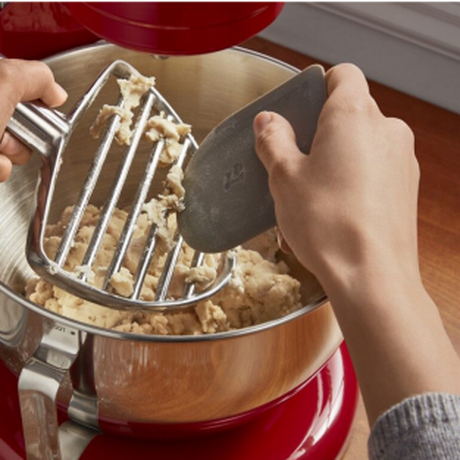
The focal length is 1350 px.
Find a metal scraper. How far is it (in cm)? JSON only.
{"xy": [240, 171], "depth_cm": 75.9}
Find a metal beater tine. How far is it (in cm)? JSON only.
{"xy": [116, 185], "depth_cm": 81.1}
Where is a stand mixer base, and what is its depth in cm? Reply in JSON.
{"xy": [253, 438], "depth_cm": 80.0}
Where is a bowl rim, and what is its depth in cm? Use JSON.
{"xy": [118, 332], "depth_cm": 68.5}
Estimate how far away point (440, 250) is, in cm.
92.9
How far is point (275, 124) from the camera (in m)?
0.722
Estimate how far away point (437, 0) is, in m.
1.001
